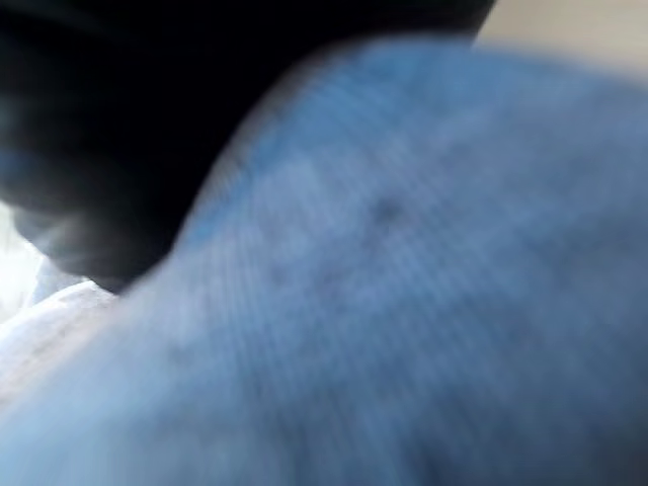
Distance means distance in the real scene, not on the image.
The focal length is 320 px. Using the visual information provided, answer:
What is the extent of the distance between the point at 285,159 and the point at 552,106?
0.205ft

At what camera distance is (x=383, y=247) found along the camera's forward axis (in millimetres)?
41

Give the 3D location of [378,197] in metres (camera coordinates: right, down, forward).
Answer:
(0.010, -0.008, 0.044)

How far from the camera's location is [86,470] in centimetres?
3.4

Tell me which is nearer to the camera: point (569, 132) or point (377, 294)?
point (377, 294)

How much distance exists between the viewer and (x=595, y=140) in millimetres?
64

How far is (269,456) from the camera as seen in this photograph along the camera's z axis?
0.035 m

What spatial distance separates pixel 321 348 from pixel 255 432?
1.2 cm

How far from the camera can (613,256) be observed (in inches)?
2.14

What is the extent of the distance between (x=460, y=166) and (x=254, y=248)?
0.051m

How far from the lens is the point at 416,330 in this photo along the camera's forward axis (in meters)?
0.040

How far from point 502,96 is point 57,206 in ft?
0.310

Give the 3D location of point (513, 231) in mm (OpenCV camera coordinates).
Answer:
(25, -3, 39)

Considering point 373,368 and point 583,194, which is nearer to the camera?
point 373,368

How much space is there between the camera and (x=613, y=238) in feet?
0.182

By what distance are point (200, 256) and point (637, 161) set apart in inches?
3.22

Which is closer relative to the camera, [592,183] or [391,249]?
[391,249]

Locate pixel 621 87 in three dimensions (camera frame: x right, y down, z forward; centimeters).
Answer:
(6.7, -3.7, 6.8)

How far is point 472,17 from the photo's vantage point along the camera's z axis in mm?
84

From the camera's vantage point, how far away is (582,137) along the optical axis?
0.065 m

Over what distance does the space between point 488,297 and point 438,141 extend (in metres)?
0.031
